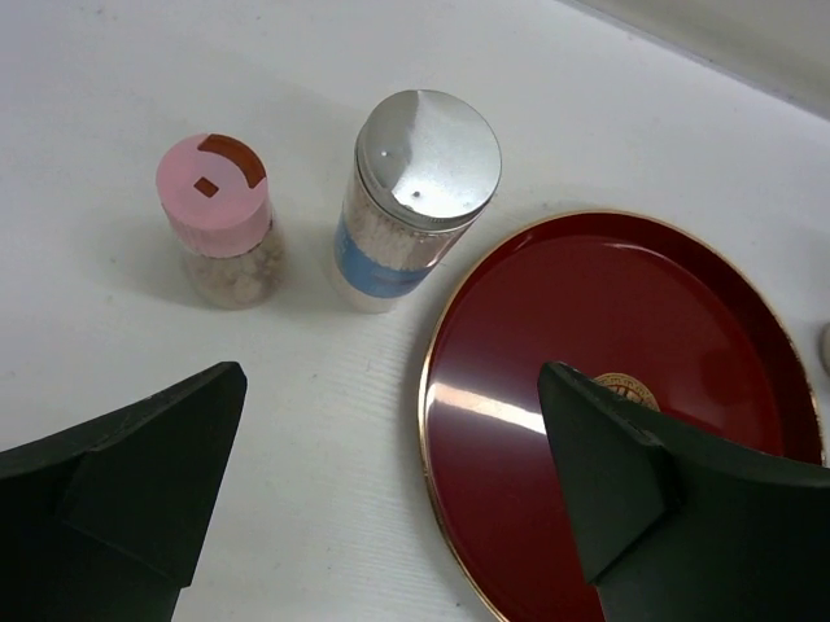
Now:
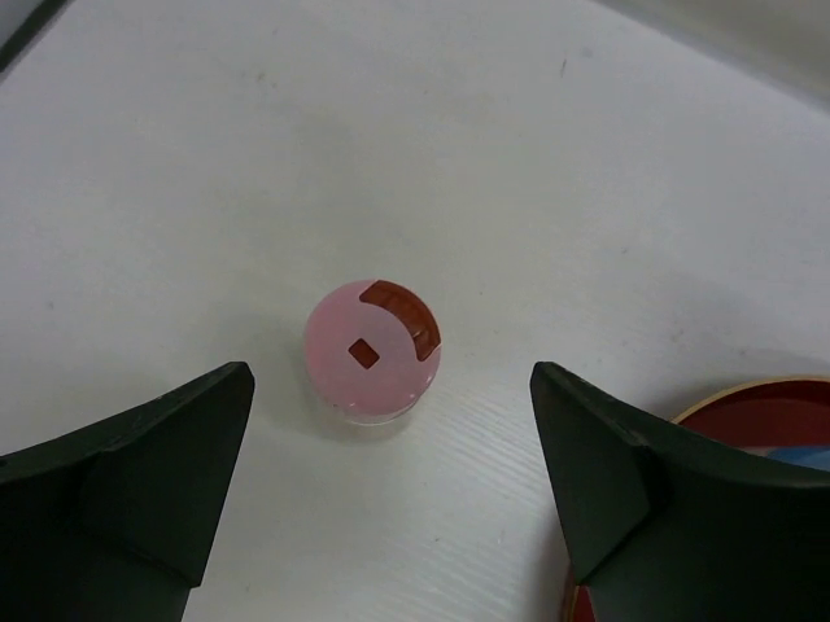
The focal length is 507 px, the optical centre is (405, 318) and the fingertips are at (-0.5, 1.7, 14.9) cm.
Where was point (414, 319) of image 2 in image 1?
[243, 160]
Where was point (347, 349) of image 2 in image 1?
[192, 186]
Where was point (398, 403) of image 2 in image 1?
[241, 221]
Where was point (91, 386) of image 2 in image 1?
out of view
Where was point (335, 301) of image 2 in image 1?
[177, 152]
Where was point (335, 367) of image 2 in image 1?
[184, 200]
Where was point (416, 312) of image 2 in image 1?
[244, 155]
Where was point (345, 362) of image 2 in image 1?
[192, 195]
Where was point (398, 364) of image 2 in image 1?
[235, 192]
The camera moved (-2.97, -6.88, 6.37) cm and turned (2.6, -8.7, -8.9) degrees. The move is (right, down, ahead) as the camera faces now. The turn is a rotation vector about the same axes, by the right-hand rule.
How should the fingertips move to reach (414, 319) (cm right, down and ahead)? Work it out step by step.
Same point in image 1: (243, 160)
Lens distortion: small
With the camera's turn undone = (243, 160) rotated by (-2.6, 8.7, 8.9) degrees = (349, 173)
Parallax in y = 173 - 319 = -146 px
Pixels from centre = 173 - 318 = -145 px
Depth = (focal length * move down - pixels from centre * move ahead) / parallax = (507 * (-6.88) - (-145) * 6.37) / (-146) = (-3488.16 - (-923.65)) / (-146) = -2564.51 / (-146) = 17.6 cm
Right of the camera = (x - centre x) * depth / focal length = (414 - 405) * 17.6 / 507 = 0.3 cm
Down from the camera = (y - centre y) * depth / focal length = (319 - 318) * 17.6 / 507 = 0.0 cm
Offset = (right, down, depth) - fingertips = (0.3, 0.0, 17.6) - (-0.5, 1.7, 14.9) = (0.8, -1.7, 2.7) cm
Between the fingers? no
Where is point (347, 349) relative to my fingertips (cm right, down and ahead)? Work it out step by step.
Same point in image 1: (192, 186)
Lens distortion: small
With the camera's turn undone = (192, 186) rotated by (-2.6, 8.7, 8.9) degrees = (299, 192)
Parallax in y = 192 - 349 = -157 px
Pixels from centre = 192 - 318 = -126 px
Depth = (focal length * move down - pixels from centre * move ahead) / parallax = (507 * (-6.88) - (-126) * 6.37) / (-157) = (-3488.16 - (-802.62)) / (-157) = -2685.54 / (-157) = 17.1 cm
Right of the camera = (x - centre x) * depth / focal length = (347 - 405) * 17.1 / 507 = -2.0 cm
Down from the camera = (y - centre y) * depth / focal length = (349 - 318) * 17.1 / 507 = 1.0 cm
Offset = (right, down, depth) - fingertips = (-2.0, 1.0, 17.1) - (-0.5, 1.7, 14.9) = (-1.5, -0.7, 2.2) cm
Between the fingers? no
